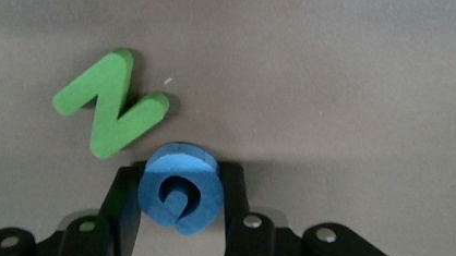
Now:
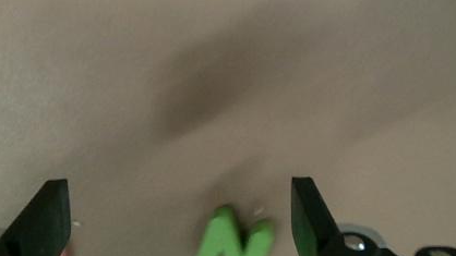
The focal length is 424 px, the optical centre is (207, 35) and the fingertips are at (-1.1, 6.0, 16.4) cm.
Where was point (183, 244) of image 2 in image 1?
[57, 66]
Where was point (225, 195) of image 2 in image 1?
[140, 38]
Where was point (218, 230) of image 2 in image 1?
[107, 70]
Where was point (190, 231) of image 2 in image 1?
[74, 56]
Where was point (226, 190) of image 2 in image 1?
[145, 32]
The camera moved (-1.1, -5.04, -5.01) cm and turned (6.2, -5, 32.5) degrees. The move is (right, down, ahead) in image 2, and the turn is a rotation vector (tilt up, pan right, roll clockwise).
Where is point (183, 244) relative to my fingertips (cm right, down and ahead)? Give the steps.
Match in image 1: (57, 66)
Lens distortion: small
Without the rotation = (57, 66) rotated by (-6.2, 5, -32.5) degrees = (145, 175)
Parallax in y = 175 - 244 = -69 px
Pixels from centre = 175 - 35 = 140 px
Depth = (focal length * move down - pixels from centre * move ahead) / parallax = (424 * (-5.04) - 140 * (-5.01)) / (-69) = (-2136.96 - (-701.4)) / (-69) = -1435.56 / (-69) = 20.8 cm
Right of the camera = (x - centre x) * depth / focal length = (183 - 207) * 20.8 / 424 = -1.2 cm
Down from the camera = (y - centre y) * depth / focal length = (244 - 35) * 20.8 / 424 = 10.3 cm
Offset = (right, down, depth) - fingertips = (-1.2, 10.3, 20.8) - (-1.1, 6.0, 16.4) = (-0.1, 4.3, 4.4) cm
Between the fingers? no
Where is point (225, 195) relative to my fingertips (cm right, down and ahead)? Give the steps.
Match in image 1: (140, 38)
Lens distortion: small
Without the rotation = (140, 38) rotated by (-6.2, 5, -32.5) degrees = (200, 107)
Parallax in y = 107 - 195 = -88 px
Pixels from centre = 107 - 35 = 72 px
Depth = (focal length * move down - pixels from centre * move ahead) / parallax = (424 * (-5.04) - 72 * (-5.01)) / (-88) = (-2136.96 - (-360.72)) / (-88) = -1776.24 / (-88) = 20.2 cm
Right of the camera = (x - centre x) * depth / focal length = (225 - 207) * 20.2 / 424 = 0.9 cm
Down from the camera = (y - centre y) * depth / focal length = (195 - 35) * 20.2 / 424 = 7.6 cm
Offset = (right, down, depth) - fingertips = (0.9, 7.6, 20.2) - (-1.1, 6.0, 16.4) = (2.0, 1.6, 3.8) cm
Between the fingers? no
